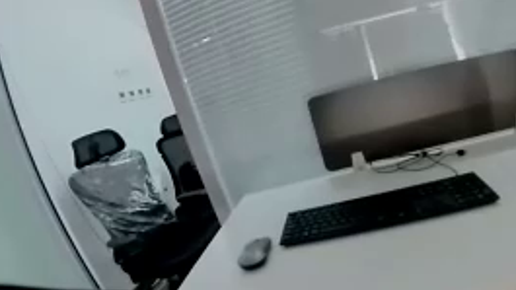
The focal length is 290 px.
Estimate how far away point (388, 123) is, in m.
0.844
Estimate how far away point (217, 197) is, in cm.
103.5
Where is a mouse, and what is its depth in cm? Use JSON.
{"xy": [256, 252], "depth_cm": 58.9}
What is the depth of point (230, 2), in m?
0.838
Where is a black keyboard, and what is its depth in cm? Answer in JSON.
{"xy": [460, 193], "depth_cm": 54.1}
